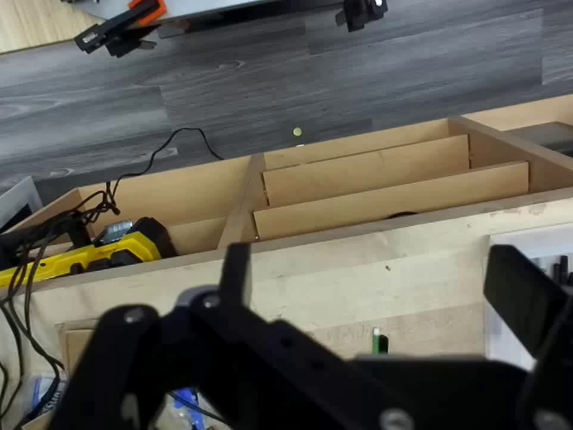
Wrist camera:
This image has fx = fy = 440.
closest between the surface at <157, 169> and the surface at <422, 223>	the surface at <422, 223>
closest between the surface at <378, 252> and the surface at <248, 181>	the surface at <378, 252>
closest between the surface at <290, 128> and the surface at <376, 224>	the surface at <376, 224>
